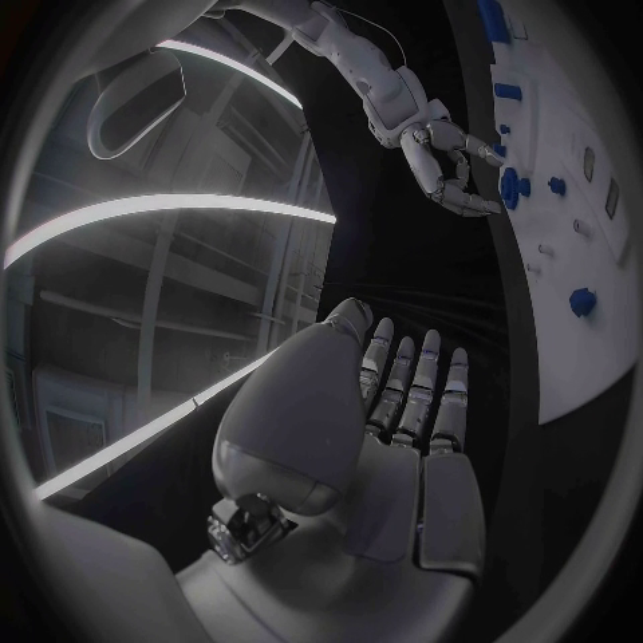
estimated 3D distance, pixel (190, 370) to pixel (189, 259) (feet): 3.5
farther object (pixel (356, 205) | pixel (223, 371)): pixel (223, 371)
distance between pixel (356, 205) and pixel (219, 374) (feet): 7.0
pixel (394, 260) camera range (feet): 4.0
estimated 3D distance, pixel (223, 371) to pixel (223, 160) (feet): 6.7
